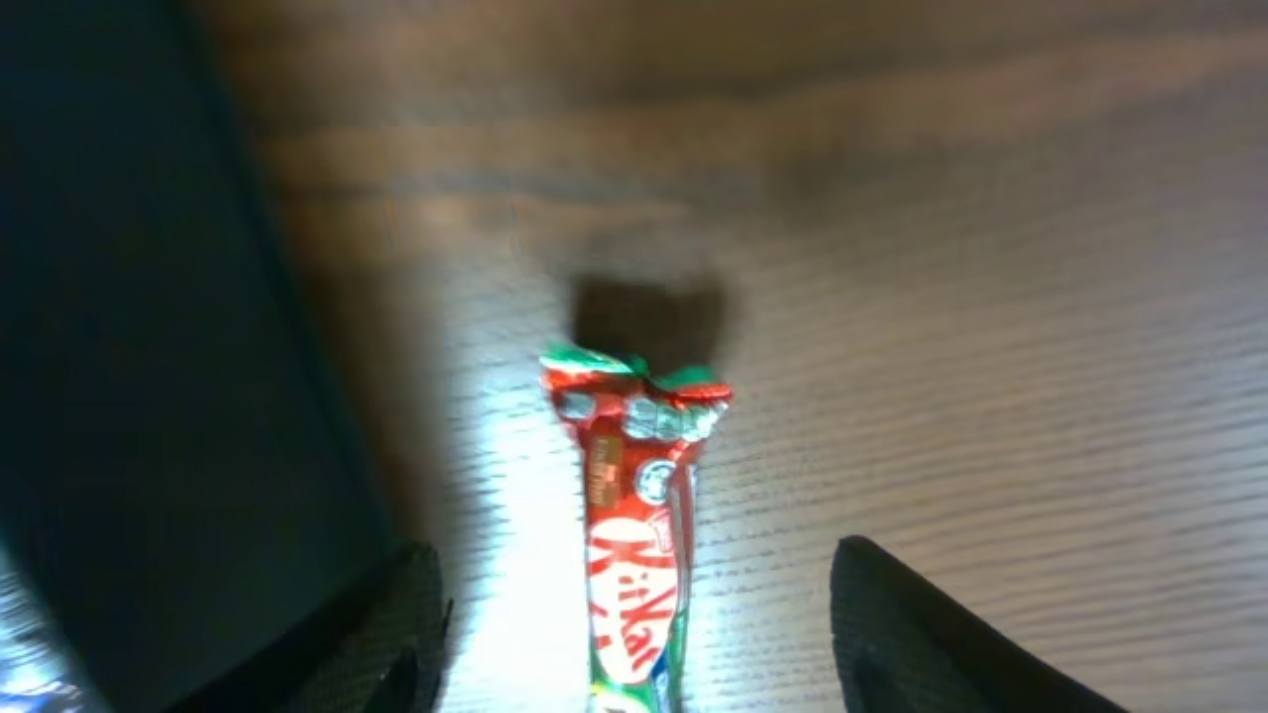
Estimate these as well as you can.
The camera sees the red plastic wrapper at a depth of 130 mm.
